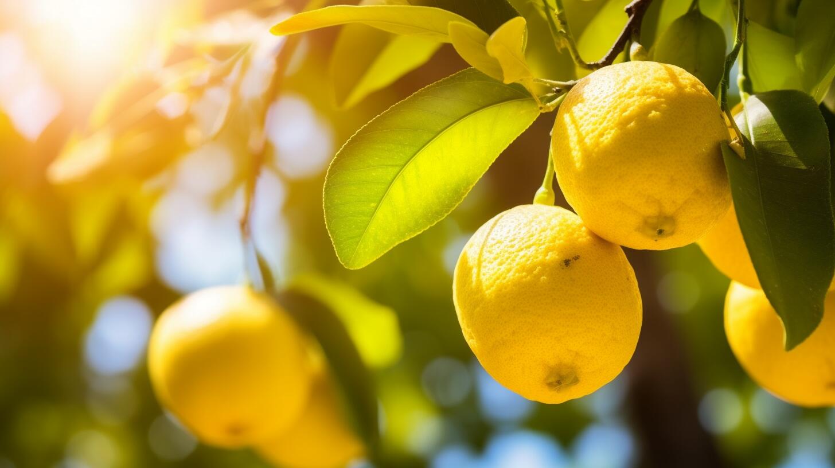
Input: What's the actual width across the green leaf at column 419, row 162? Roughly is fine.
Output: 4 centimeters
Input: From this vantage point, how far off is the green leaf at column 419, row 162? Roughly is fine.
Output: 44 centimeters
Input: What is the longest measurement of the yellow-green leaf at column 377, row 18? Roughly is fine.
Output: 7 centimeters
